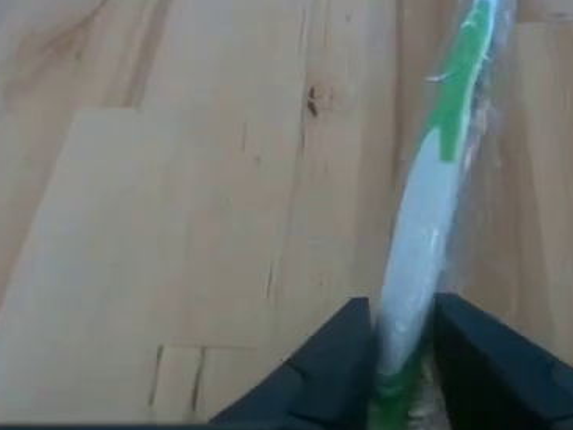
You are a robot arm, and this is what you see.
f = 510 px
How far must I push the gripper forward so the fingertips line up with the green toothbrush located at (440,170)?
0.021 m
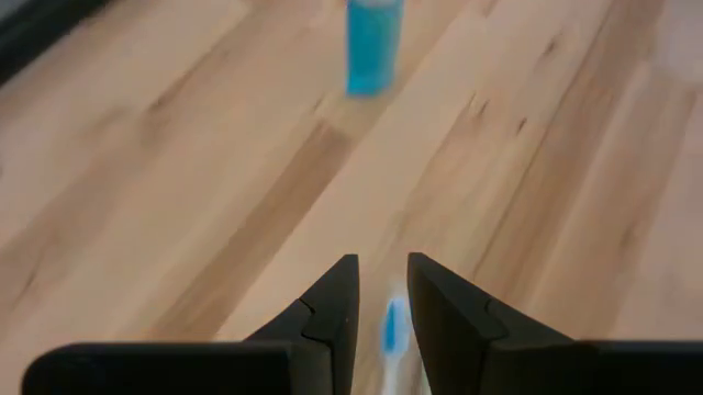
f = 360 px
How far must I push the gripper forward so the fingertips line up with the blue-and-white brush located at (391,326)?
0.057 m
